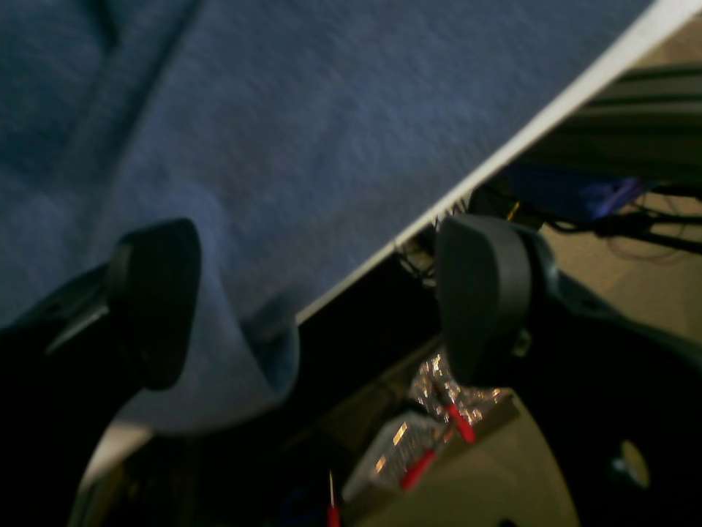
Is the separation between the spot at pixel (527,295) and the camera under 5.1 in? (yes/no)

yes

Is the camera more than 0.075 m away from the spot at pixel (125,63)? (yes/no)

yes

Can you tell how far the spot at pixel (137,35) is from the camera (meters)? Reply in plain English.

In this image, the depth of the spot at pixel (137,35) is roughly 0.122 m.

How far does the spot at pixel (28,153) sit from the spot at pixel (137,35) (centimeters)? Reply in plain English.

Between the spot at pixel (137,35) and the spot at pixel (28,153), the distance is 5.6 cm.

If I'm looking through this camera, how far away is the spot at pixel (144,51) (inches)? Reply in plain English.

The distance between the lens and the spot at pixel (144,51) is 4.9 in.

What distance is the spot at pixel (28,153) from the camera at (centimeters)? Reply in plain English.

Seen from the camera, the spot at pixel (28,153) lies at a depth of 13.1 cm.

